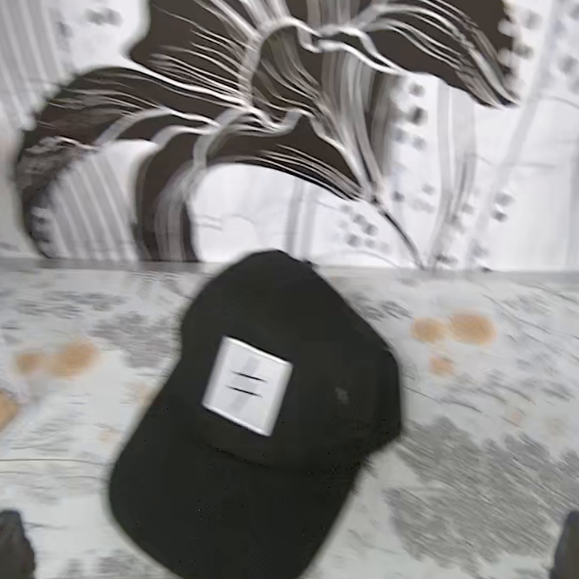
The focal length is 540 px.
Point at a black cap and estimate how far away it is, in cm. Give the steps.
Location: (261, 418)
Opposite edges: (172, 371), (349, 493)
Size in the image = sqrt((349 - 172)^2 + (493 - 371)^2) = 215 px
True size: about 14.8 cm
Distance = focal length * true size / size in the image = 540 * 14.8 / 215 = 37.2 cm
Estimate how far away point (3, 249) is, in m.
0.600
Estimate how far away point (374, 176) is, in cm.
53.1
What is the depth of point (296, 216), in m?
0.558
